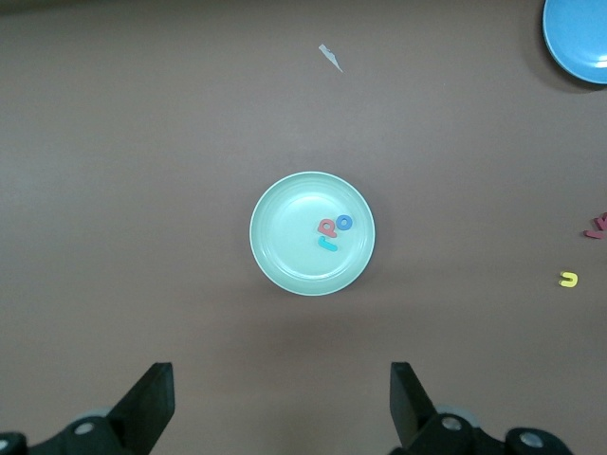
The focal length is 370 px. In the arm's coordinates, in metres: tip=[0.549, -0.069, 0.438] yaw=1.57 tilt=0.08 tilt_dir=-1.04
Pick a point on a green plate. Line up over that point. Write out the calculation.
Green plate: pixel (313, 227)
Where the gripper would land: (319, 235)
Offset right in the picture ≈ -0.010 m
Offset up in the picture ≈ 0.012 m
Picture right, in the arm's axes = (cos(yaw), sin(yaw)) = (cos(1.57), sin(1.57)) = (0.001, 1.000)
Picture up, in the arm's axes = (-sin(yaw), cos(yaw)) = (-1.000, 0.001)
Move = offset right · picture right + offset up · picture up = -0.010 · (0.001, 1.000) + 0.012 · (-1.000, 0.001) = (-0.012, -0.010) m
Goal = tip + move = (0.549, -0.069) + (-0.012, -0.010) = (0.537, -0.079) m
Distance to move = √((-0.012)² + (-0.010)²) = 0.016 m
Already lined up (within 0.02 m)? 0.016 < 0.02, so yes
